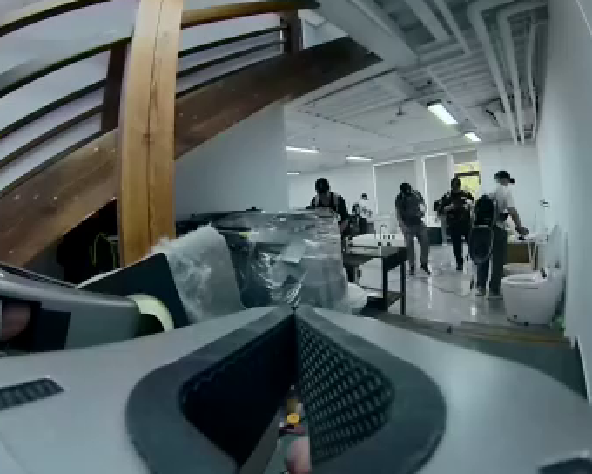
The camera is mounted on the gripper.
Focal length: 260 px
Between the spot at x=204, y=124 and the spot at x=190, y=267, the nearer to the camera turns out to be the spot at x=190, y=267.
The estimated depth of the spot at x=417, y=293 from the camera is 3.46 metres.
In camera coordinates, the spot at x=493, y=281 has a depth of 3.05 metres.
From the lens, the spot at x=242, y=190 is about 2.50 metres away.
Going straight from the spot at x=190, y=267 to the spot at x=417, y=293 covers 3.75 metres.
The spot at x=423, y=93 is at a depth of 3.00 metres.
